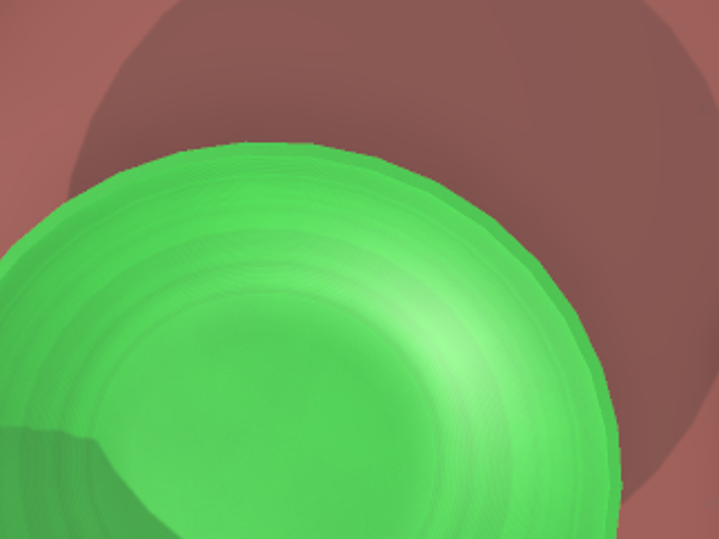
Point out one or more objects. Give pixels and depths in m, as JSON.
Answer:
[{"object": "bowl", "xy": [268, 477], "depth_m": 0.255}]

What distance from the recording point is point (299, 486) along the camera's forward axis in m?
0.257

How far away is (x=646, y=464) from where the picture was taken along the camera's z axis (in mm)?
272

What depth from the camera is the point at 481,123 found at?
0.257 meters

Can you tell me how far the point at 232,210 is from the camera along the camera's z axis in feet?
0.759

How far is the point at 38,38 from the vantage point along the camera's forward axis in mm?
241

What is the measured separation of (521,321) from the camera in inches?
9.30

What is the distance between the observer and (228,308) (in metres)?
0.250

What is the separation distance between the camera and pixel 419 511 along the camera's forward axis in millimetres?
261
